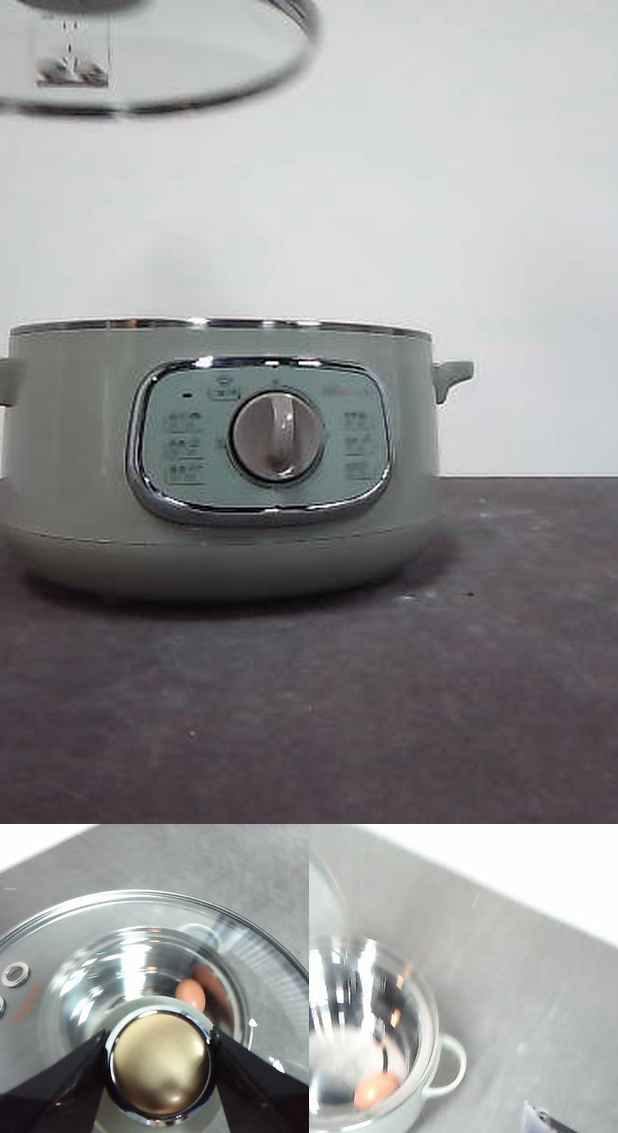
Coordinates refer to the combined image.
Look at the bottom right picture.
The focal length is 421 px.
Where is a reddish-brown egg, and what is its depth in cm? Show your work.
Position in the image: (376, 1089)
Opposite edges: (354, 1102), (396, 1076)
Size in the image = √((396 − 354)² + (1102 − 1076)²) = 49 px
True size ≈ 5.6 cm
Depth = focal length × true size ÷ size in the image = 421 × 5.6 ÷ 49 = 48.1 cm
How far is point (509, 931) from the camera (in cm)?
71.6
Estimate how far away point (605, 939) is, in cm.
71.9
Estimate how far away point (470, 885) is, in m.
0.760
